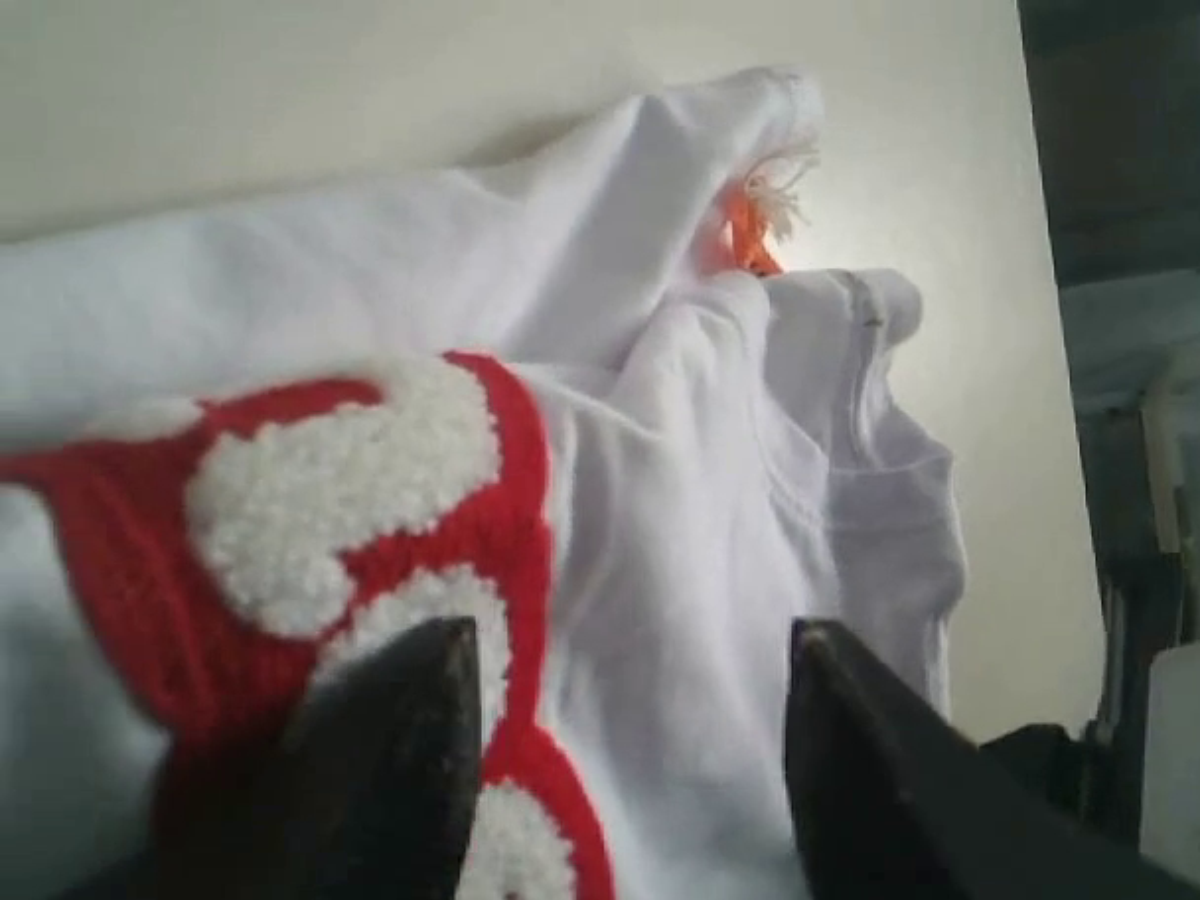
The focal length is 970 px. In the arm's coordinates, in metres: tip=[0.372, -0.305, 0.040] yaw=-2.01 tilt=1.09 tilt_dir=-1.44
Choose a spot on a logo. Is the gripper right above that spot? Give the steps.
Logo: pixel (334, 514)
Going straight down, the gripper lands at: (513, 678)
Gap right in the picture ≈ -0.035 m
Gap up in the picture ≈ 0.021 m
Picture right, in the arm's axes = (cos(yaw), sin(yaw)) = (cos(-2.01), sin(-2.01)) = (-0.425, -0.905)
Picture up, in the arm's axes = (-sin(yaw), cos(yaw)) = (0.905, -0.425)
Move = gap right × picture right + gap up × picture up = -0.035 × (-0.425, -0.905) + 0.021 × (0.905, -0.425) = (0.034, 0.023) m
Goal = tip + move = (0.372, -0.305) + (0.034, 0.023) = (0.406, -0.282) m
Distance to move = √(0.034² + 0.023²) = 0.041 m
Lined up (within 0.02 m)? 0.041 ≥ 0.02, so no
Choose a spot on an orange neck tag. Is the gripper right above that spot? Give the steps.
Orange neck tag: pixel (750, 222)
Going straight down, the gripper lands at: (513, 678)
Gap right in the picture ≈ 0.115 m
Gap up in the picture ≈ 0.104 m
Picture right, in the arm's axes = (cos(yaw), sin(yaw)) = (cos(-2.01), sin(-2.01)) = (-0.425, -0.905)
Picture up, in the arm's axes = (-sin(yaw), cos(yaw)) = (0.905, -0.425)
Move = gap right × picture right + gap up × picture up = 0.115 × (-0.425, -0.905) + 0.104 × (0.905, -0.425) = (0.045, -0.148) m
Goal = tip + move = (0.372, -0.305) + (0.045, -0.148) = (0.417, -0.453) m
Distance to move = √(0.045² + (-0.148)²) = 0.155 m
Lined up (within 0.02 m)? 0.155 ≥ 0.02, so no
